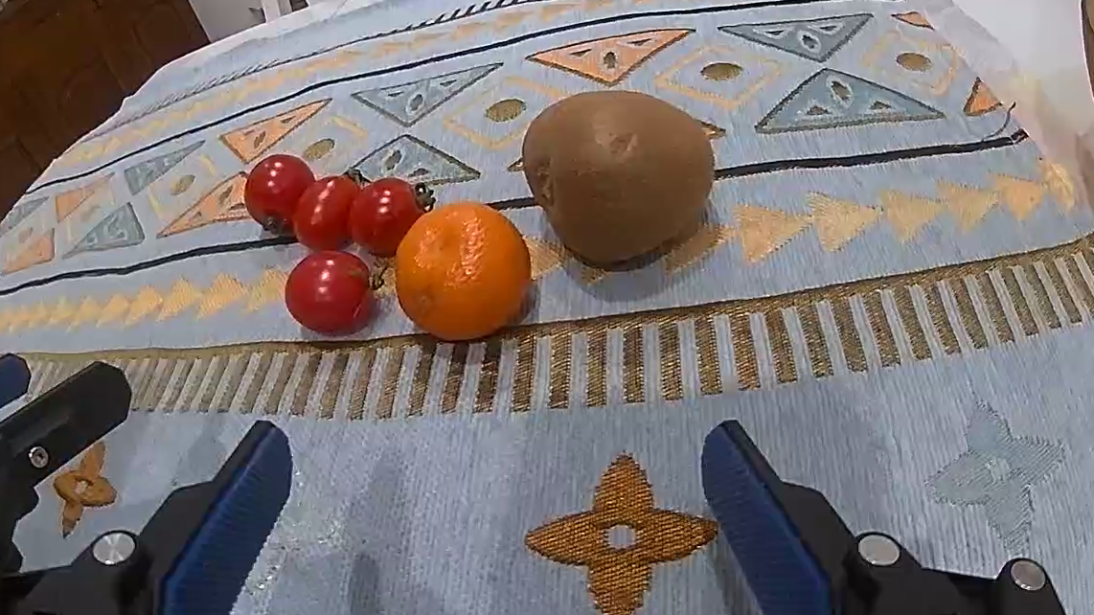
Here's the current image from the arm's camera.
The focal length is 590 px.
> If only the right half of the picture were kept, would the red cherry tomato seen at (330, 299) be cropped out?
yes
> Looking at this photo, which side of the kiwi seen at (617, 165) holds the red cherry tomato seen at (330, 299), right or left?
left
> False or true: the kiwi seen at (617, 165) is not smaller than the red cherry tomato seen at (330, 299) in real life?
true
> Photographed from the same distance, which would take up more pixels in the image, the red cherry tomato seen at (330, 299) or the kiwi seen at (617, 165)?
the kiwi
